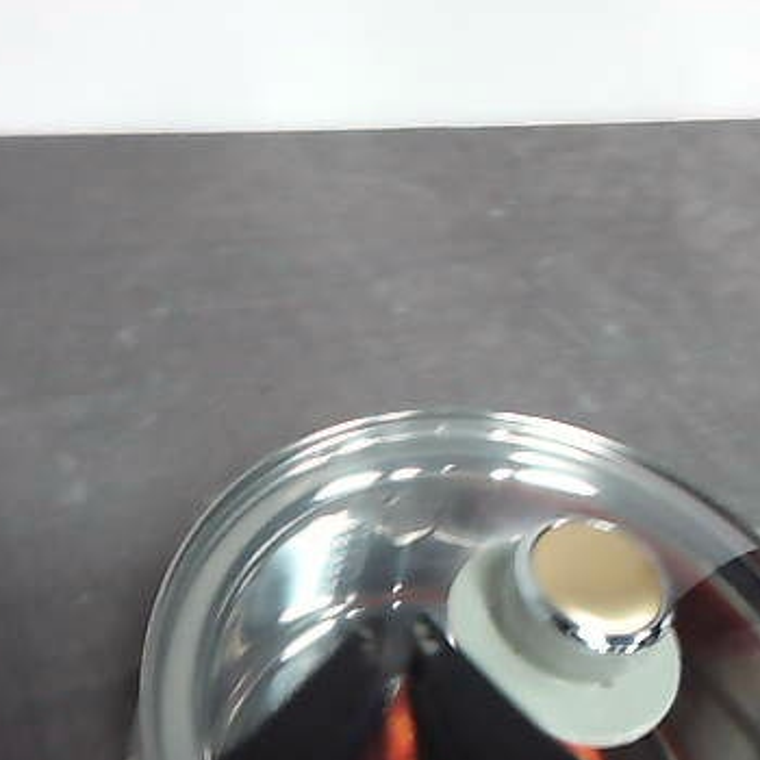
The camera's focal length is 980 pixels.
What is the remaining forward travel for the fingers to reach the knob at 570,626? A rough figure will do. roughly 4 in
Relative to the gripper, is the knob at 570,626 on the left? nope
